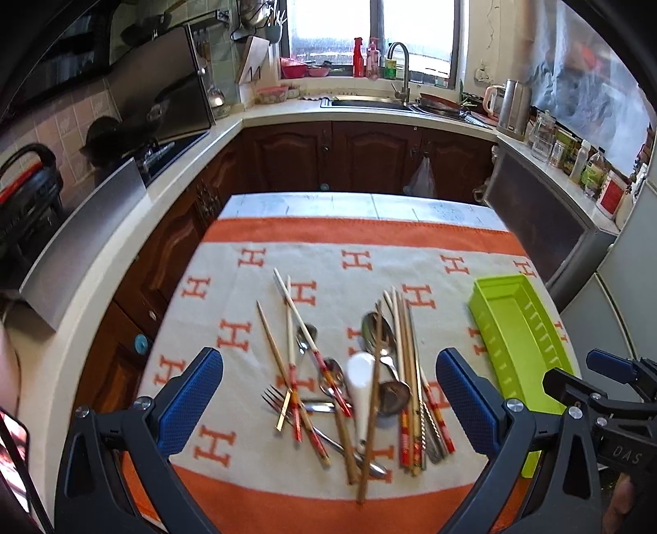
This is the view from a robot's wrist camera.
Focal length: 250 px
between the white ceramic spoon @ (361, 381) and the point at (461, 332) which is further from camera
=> the point at (461, 332)
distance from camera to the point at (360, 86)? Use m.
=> 1.126 m
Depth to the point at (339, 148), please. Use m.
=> 0.923 m
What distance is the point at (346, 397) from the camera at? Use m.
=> 0.264 m
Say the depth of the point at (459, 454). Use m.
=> 0.209 m
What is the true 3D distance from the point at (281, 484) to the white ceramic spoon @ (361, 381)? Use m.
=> 0.148 m
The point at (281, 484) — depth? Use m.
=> 0.198 m
